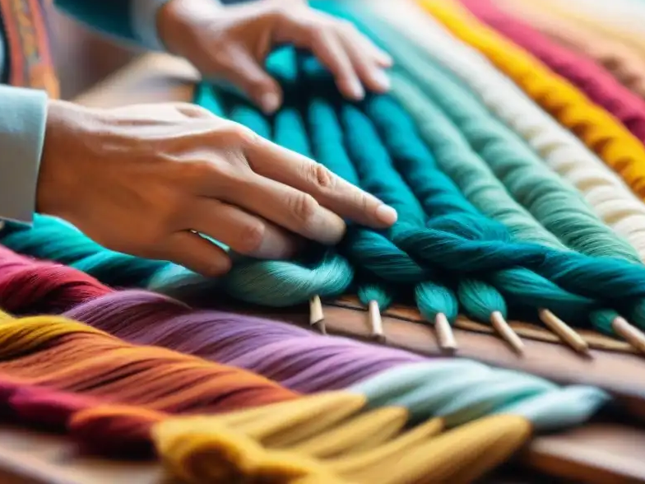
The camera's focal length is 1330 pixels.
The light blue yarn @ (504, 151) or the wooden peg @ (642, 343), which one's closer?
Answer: The wooden peg
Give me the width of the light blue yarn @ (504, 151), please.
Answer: 0.026 m
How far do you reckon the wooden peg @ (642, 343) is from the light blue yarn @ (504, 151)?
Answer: 0.221 m
